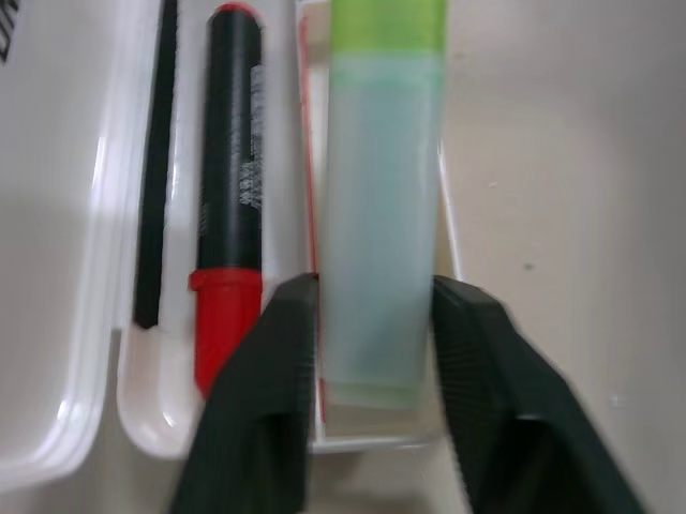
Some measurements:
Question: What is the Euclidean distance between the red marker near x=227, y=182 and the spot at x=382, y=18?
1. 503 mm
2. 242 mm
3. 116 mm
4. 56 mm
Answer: 4. 56 mm

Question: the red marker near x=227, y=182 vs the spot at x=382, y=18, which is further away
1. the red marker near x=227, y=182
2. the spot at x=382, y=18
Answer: 1. the red marker near x=227, y=182

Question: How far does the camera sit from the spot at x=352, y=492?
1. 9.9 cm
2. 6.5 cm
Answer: 1. 9.9 cm

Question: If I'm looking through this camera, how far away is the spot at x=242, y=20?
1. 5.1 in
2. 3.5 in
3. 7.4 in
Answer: 1. 5.1 in

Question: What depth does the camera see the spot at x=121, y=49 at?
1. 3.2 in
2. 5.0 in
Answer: 2. 5.0 in

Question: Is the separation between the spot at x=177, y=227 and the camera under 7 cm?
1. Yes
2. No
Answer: 2. No

